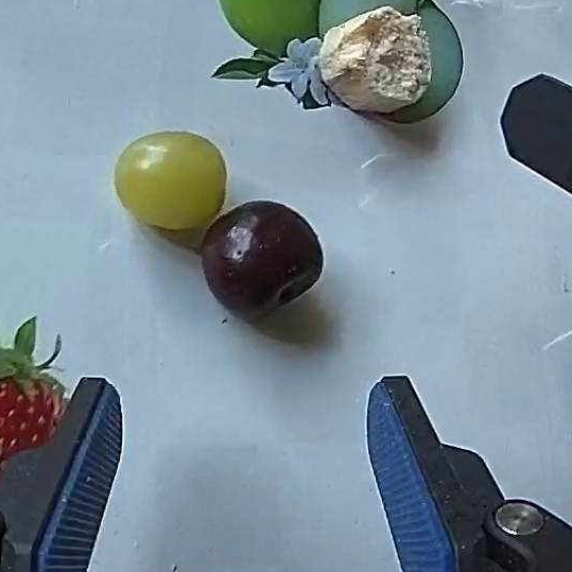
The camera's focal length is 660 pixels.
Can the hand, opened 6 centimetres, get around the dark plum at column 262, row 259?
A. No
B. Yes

B

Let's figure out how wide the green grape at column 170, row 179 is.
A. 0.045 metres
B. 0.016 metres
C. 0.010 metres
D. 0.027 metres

D

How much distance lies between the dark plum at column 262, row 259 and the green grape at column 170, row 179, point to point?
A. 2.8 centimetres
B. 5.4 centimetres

A

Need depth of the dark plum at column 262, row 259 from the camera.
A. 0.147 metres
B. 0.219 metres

A

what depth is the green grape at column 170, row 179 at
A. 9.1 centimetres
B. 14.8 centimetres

B

